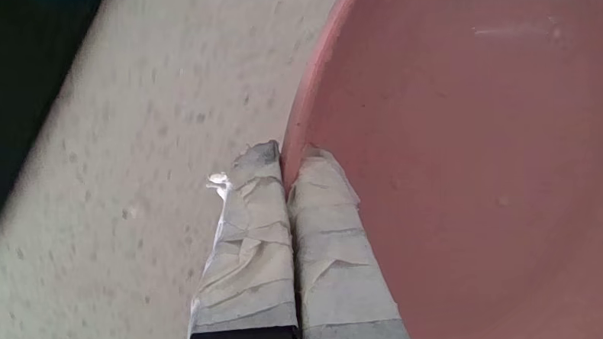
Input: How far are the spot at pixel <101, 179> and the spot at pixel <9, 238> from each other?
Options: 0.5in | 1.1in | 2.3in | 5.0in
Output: 2.3in
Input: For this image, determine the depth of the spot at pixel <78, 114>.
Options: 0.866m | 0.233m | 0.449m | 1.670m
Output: 0.233m
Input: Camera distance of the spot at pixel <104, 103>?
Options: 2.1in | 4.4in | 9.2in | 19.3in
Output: 9.2in
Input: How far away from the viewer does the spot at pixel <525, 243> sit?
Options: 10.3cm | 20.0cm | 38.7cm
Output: 20.0cm
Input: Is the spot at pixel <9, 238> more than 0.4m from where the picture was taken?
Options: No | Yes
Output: No
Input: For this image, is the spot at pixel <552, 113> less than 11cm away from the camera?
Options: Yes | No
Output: No
